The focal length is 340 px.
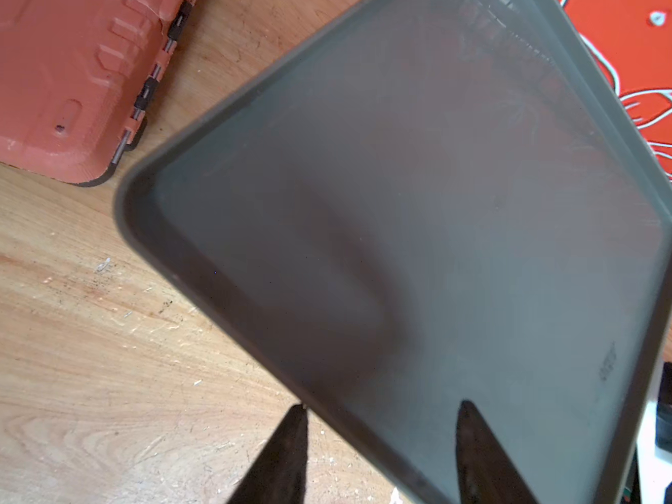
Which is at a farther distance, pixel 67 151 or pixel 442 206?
pixel 67 151

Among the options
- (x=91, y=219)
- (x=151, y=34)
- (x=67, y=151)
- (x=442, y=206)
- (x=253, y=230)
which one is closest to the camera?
(x=253, y=230)

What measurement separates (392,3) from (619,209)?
0.492ft

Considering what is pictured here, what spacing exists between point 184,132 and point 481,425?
103 millimetres

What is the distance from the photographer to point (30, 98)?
0.217m

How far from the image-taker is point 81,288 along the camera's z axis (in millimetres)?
267

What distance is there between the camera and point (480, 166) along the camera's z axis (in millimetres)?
132

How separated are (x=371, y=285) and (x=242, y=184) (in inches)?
1.93

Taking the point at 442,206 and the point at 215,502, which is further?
the point at 215,502

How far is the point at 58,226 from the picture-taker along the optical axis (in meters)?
0.266

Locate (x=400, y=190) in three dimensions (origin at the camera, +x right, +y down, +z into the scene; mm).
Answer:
(23, -21, 119)

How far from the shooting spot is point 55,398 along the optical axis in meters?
0.259

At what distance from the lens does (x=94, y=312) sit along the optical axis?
268 millimetres

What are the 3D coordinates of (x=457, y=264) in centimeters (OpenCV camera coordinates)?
(4.6, 0.4, 12.5)

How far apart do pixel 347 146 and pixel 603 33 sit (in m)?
0.495

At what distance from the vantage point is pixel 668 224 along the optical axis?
0.573 ft

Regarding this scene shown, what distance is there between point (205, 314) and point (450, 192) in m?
0.092

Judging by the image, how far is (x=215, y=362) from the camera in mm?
290

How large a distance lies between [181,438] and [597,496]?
0.265m

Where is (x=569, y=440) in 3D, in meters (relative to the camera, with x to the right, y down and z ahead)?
(0.097, 0.073, 0.134)

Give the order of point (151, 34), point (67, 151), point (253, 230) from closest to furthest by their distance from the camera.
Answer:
point (253, 230) → point (67, 151) → point (151, 34)

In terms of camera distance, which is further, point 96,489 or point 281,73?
point 96,489

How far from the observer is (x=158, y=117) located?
0.290 meters
